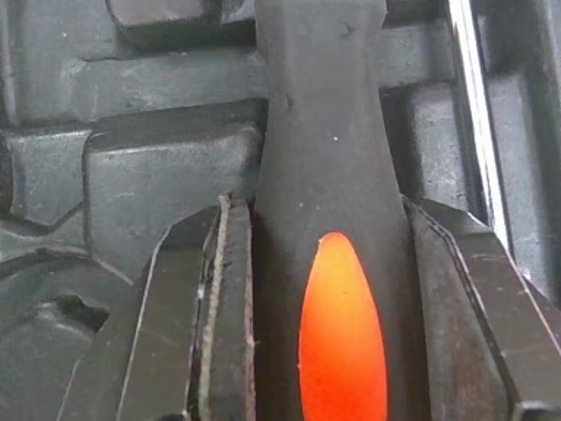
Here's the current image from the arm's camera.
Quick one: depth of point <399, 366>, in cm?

About 8.1 cm

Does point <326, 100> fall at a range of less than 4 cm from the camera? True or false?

False

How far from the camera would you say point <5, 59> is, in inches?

About 4.9 in

